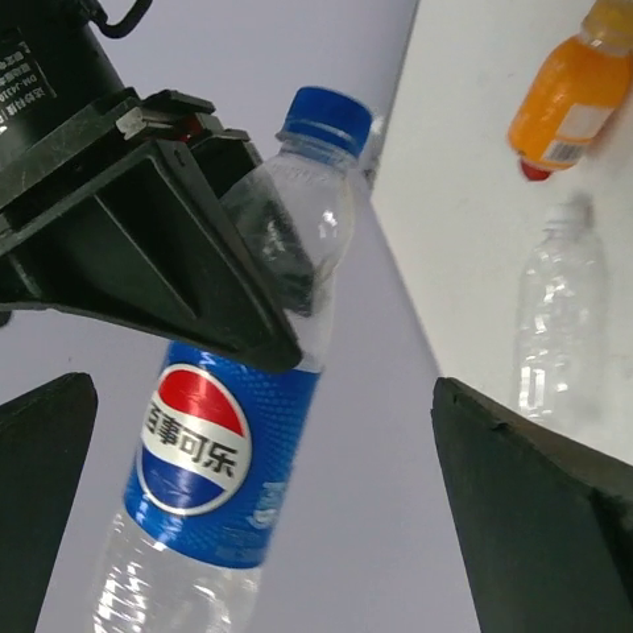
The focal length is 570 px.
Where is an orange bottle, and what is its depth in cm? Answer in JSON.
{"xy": [586, 75], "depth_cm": 40.8}
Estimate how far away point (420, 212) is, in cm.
82.7
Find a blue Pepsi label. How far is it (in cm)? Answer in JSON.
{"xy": [228, 409], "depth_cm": 19.2}
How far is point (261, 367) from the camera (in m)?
0.182
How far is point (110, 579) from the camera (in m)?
0.212
